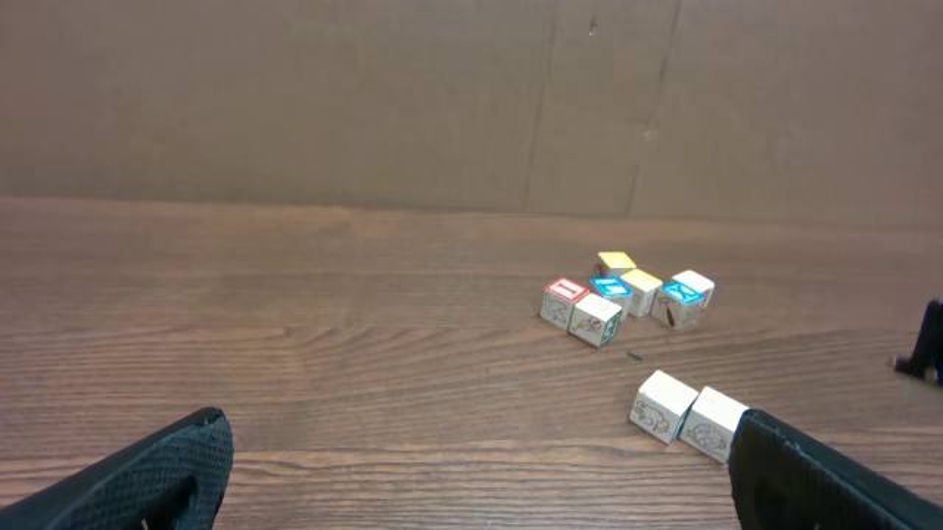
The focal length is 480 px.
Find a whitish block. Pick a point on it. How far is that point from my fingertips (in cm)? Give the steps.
Where the fingertips would meet: at (468, 435), depth ≈ 9.5 cm
Whitish block: at (666, 396), depth ≈ 31.4 cm
Forward = object depth − fingertip depth = 31.4 − 9.5 = 21.9 cm
Right of the fingertips ≈ 12.9 cm
Down from the fingertips ≈ 5.2 cm
Total distance = √(forward² + right² + down²) = √(21.9² + 12.9² + 5.2²) = 25.9 cm
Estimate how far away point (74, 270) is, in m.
0.429
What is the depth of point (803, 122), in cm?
62.1
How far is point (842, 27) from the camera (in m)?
0.567
